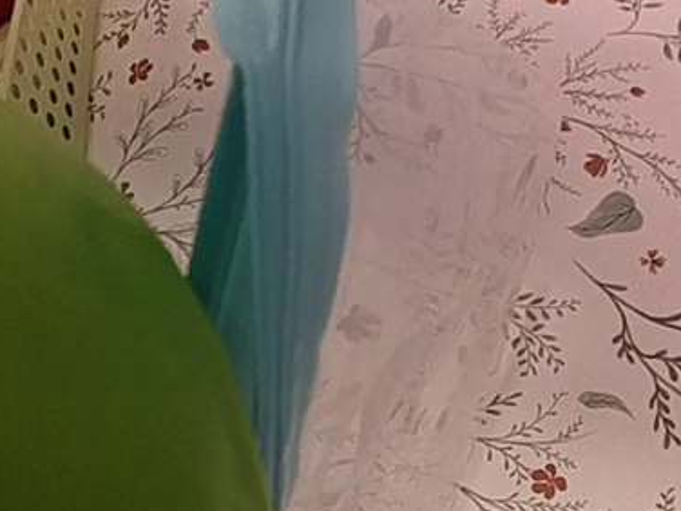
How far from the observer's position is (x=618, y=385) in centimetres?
23.4

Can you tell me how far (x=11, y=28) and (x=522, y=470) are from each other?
30.9 cm

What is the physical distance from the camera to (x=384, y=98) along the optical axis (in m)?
0.295

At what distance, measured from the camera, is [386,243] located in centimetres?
27.3

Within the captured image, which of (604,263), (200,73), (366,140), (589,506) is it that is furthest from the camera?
(200,73)

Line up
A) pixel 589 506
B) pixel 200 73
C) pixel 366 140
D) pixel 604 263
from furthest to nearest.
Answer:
1. pixel 200 73
2. pixel 366 140
3. pixel 604 263
4. pixel 589 506

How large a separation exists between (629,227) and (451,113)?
0.318 feet

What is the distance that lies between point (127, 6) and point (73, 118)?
9.4 cm

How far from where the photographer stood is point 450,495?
9.25 inches

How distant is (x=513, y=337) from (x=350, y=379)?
71mm

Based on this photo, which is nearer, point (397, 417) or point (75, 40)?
point (397, 417)

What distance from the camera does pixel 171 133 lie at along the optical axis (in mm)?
317

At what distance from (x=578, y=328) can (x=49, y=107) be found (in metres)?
0.277

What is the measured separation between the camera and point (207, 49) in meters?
0.330

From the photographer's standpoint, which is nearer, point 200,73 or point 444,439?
point 444,439

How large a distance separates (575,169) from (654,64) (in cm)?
7.6

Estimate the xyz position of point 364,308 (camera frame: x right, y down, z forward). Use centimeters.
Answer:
(1.1, 2.3, 26.7)

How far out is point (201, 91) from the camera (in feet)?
1.059

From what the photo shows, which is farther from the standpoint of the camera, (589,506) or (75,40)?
(75,40)

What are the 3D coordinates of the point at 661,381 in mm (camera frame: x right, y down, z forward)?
(135, 49, 230)

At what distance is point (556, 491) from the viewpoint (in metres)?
0.226

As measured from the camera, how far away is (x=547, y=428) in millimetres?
235

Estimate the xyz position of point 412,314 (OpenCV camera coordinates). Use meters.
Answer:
(0.031, 0.025, 0.262)
